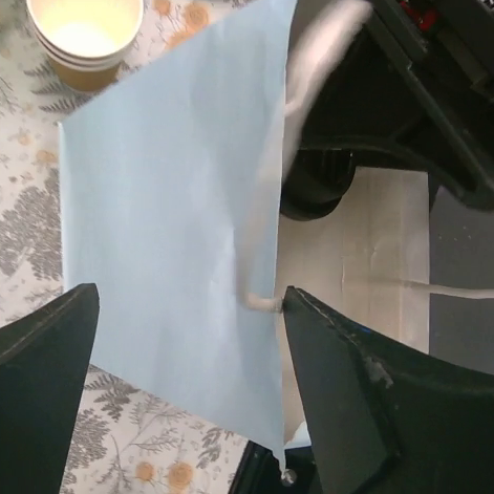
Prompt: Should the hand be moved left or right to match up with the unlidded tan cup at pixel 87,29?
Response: left

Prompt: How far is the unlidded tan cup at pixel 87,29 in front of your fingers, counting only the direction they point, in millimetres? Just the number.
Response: 244

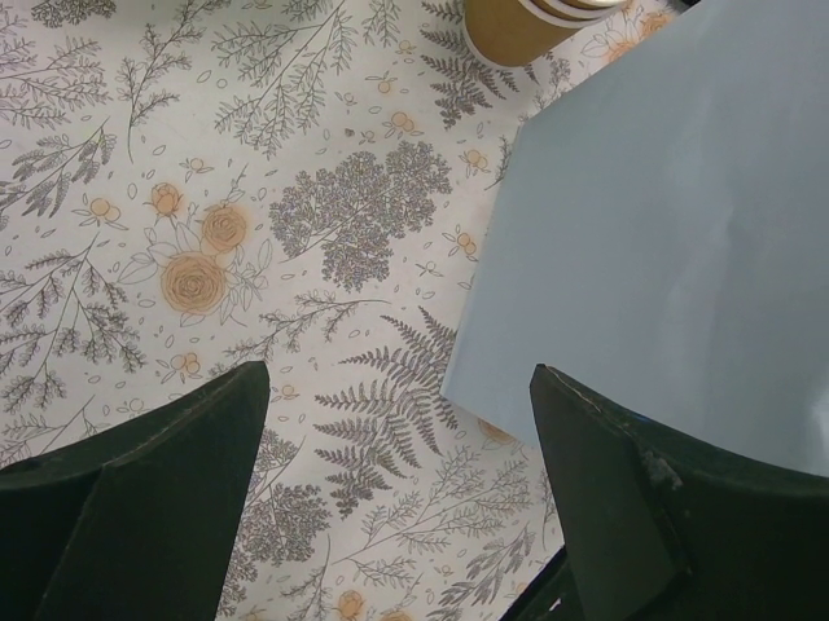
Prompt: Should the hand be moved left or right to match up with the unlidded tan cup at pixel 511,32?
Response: right

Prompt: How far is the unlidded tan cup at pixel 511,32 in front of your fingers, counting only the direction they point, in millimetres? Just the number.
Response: 253

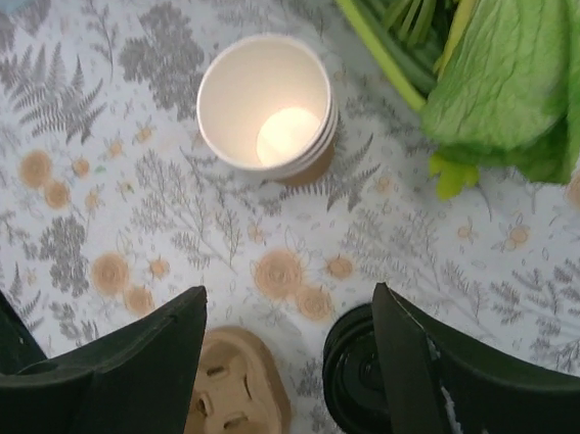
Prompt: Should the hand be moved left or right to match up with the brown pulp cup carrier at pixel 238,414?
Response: left

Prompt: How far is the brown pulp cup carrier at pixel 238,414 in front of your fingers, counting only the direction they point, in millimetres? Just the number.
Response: 23

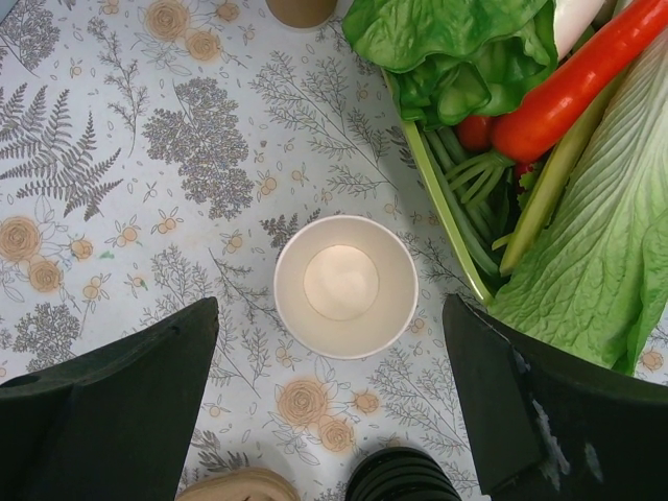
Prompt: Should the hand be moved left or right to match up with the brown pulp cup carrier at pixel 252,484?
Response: left

